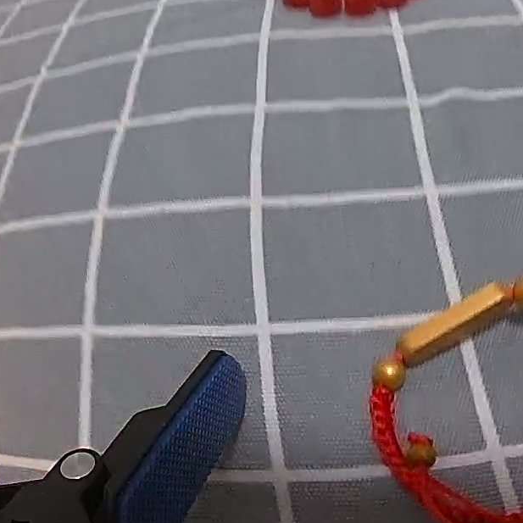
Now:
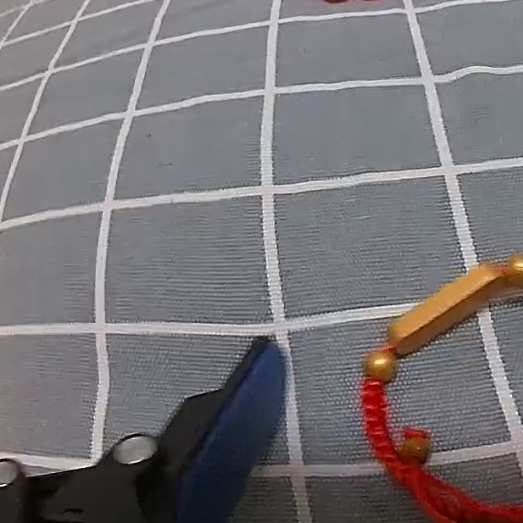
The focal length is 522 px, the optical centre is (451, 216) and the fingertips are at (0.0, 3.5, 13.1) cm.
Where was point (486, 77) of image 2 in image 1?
[469, 101]
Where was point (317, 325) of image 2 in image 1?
[302, 335]
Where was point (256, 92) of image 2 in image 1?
[247, 107]
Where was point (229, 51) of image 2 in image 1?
[220, 63]
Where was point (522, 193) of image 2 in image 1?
[500, 215]
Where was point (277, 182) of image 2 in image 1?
[266, 197]
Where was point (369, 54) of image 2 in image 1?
[356, 73]
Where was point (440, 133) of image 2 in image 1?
[423, 154]
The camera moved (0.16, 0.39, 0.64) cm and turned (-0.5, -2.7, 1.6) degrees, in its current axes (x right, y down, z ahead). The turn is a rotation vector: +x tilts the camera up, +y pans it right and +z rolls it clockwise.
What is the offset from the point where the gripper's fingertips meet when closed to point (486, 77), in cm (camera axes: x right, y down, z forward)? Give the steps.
Match in image 1: (469, 101)
Lens distortion: too large to triangulate
Depth ≈ 15.9 cm
Right of the camera = (x - centre x) * depth / focal length = (486 - 451) * 15.9 / 522 = 1.1 cm
Down from the camera = (y - centre y) * depth / focal length = (77 - 216) * 15.9 / 522 = -4.2 cm
From the fingertips = (right, down, depth) - fingertips = (1.1, -4.2, 15.9) - (0.0, 3.5, 13.1) = (1.1, -7.7, 2.8) cm
Between the fingers? no
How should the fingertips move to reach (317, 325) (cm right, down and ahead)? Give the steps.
Match in image 1: (302, 335)
Lens distortion: too large to triangulate
Depth ≈ 11.4 cm
Right of the camera = (x - centre x) * depth / focal length = (317 - 451) * 11.4 / 522 = -2.9 cm
Down from the camera = (y - centre y) * depth / focal length = (325 - 216) * 11.4 / 522 = 2.4 cm
From the fingertips = (right, down, depth) - fingertips = (-2.9, 2.4, 11.4) - (0.0, 3.5, 13.1) = (-2.9, -1.1, -1.7) cm
Between the fingers? maybe
